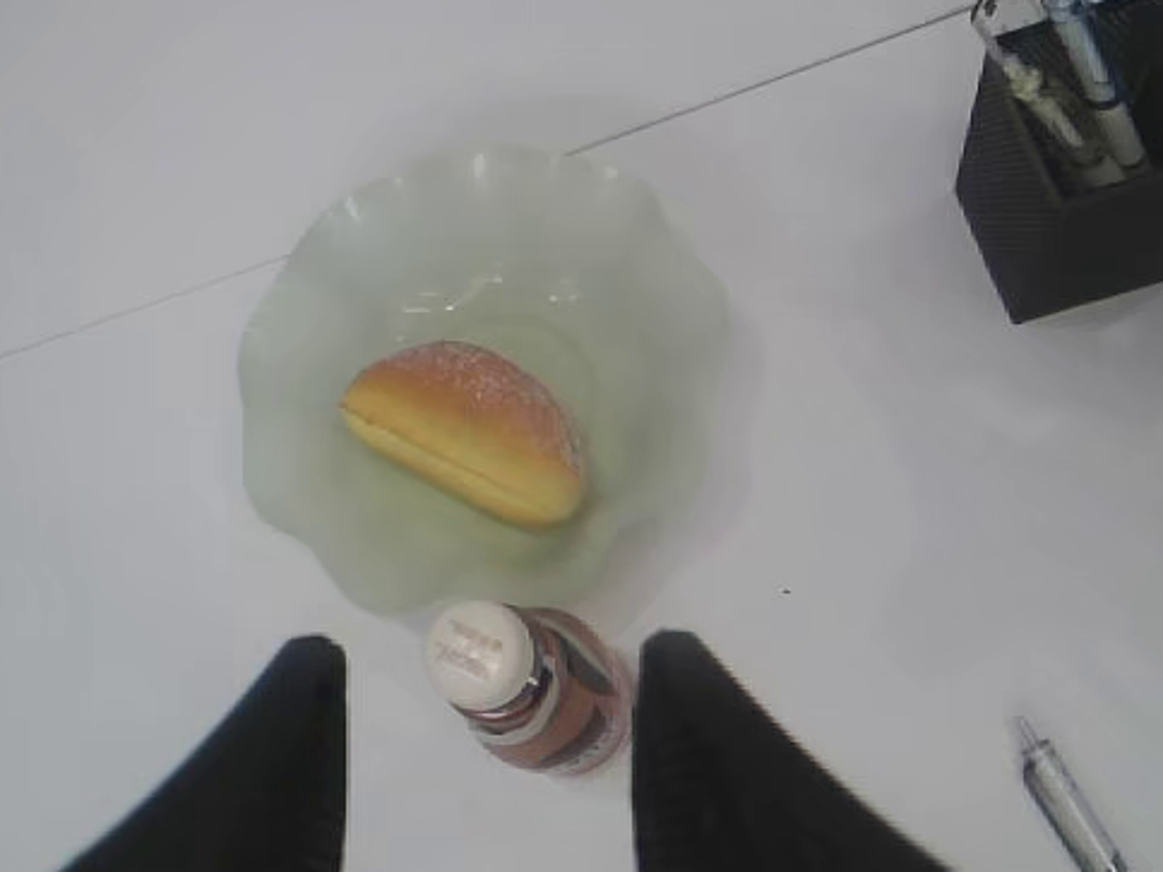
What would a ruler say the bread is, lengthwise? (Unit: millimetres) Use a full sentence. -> Along its longest axis, the bread measures 105 millimetres.
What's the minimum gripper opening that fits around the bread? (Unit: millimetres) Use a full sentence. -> The real-world width of the bread is close to 60 millimetres.
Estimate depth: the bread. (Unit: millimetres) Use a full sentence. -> The estimated depth of the bread from the camera is 488 millimetres.
